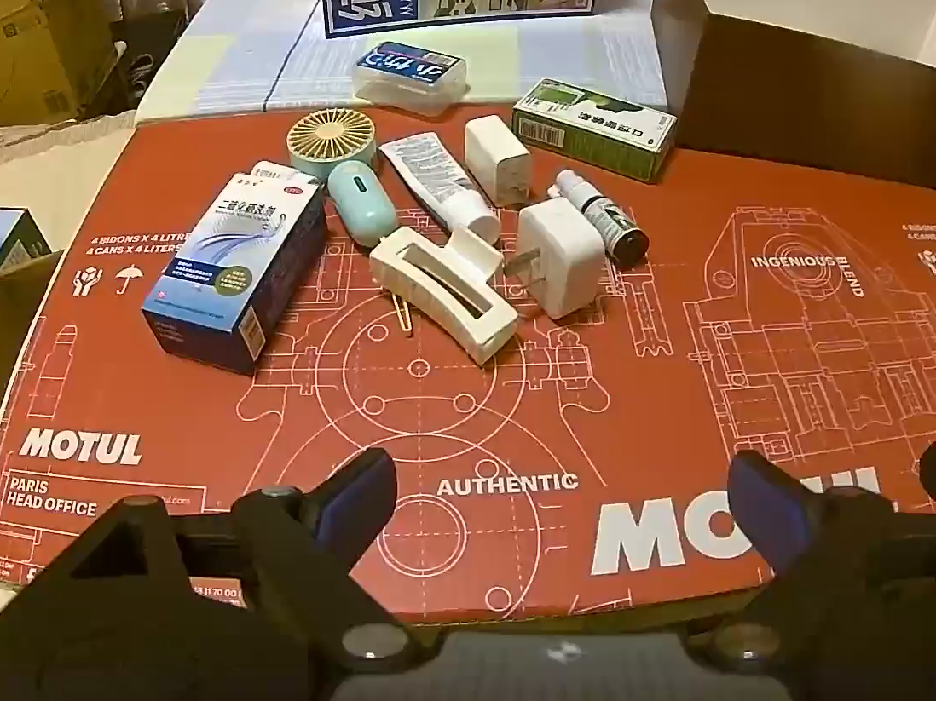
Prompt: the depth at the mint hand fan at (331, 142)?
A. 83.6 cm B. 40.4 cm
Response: B

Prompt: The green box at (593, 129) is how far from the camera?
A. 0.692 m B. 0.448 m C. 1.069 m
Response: B

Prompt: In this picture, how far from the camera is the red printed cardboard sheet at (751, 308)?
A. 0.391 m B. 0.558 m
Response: A

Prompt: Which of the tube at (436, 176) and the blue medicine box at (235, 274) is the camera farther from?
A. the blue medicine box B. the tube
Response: B

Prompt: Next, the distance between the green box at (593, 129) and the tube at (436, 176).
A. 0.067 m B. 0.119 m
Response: B

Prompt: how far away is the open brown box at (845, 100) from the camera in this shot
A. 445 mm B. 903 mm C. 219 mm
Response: A

